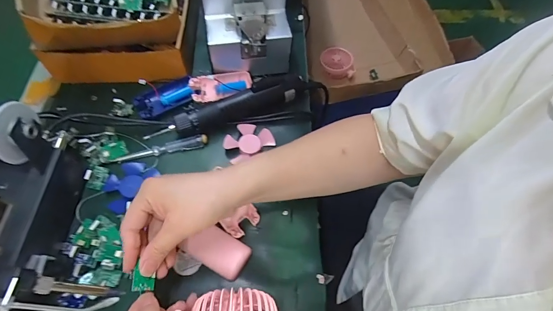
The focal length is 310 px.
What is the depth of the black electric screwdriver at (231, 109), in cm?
46.5
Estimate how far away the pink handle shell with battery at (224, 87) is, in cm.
48.5
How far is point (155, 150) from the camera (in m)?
0.44
